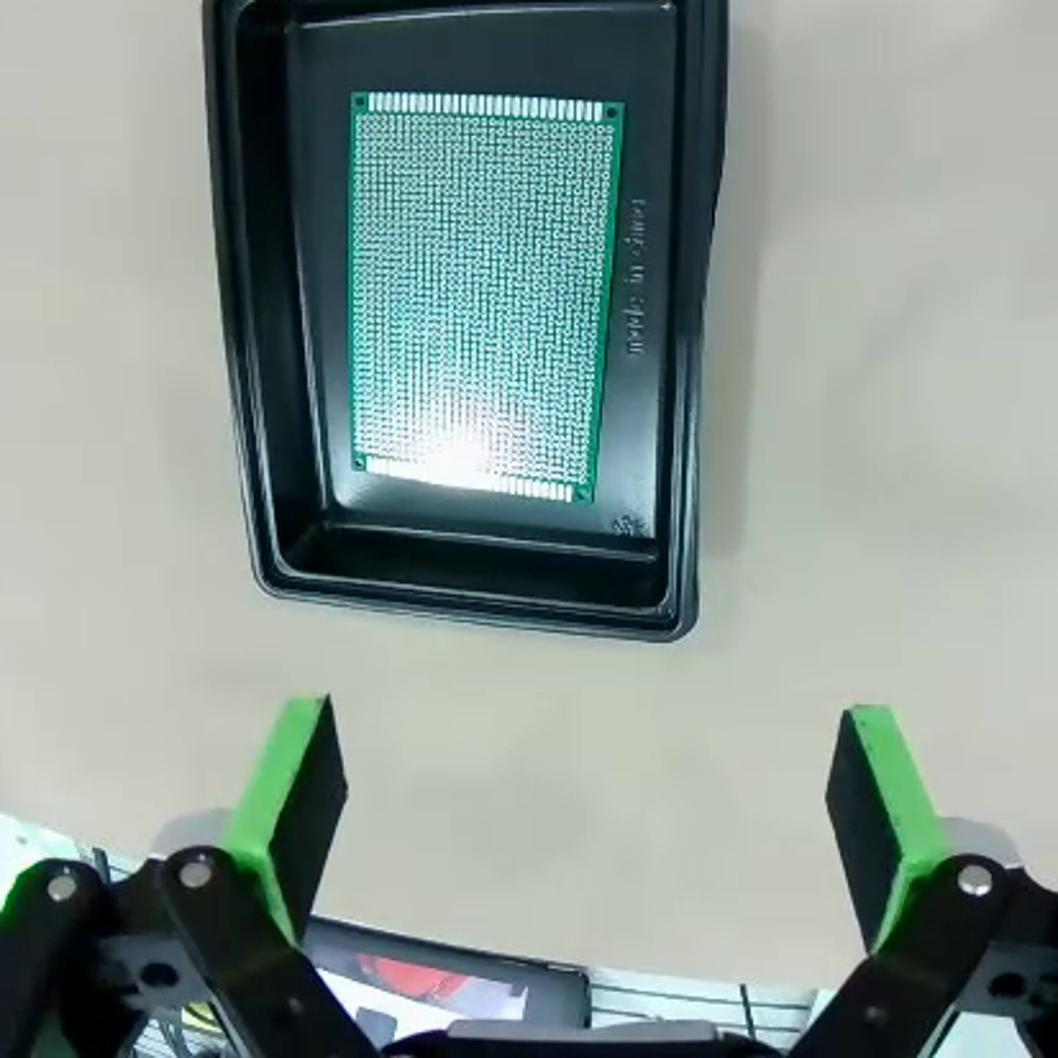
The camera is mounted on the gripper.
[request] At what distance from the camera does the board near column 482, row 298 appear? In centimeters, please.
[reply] ~26.2 cm
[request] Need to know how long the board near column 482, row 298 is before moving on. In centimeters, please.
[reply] ~11.8 cm
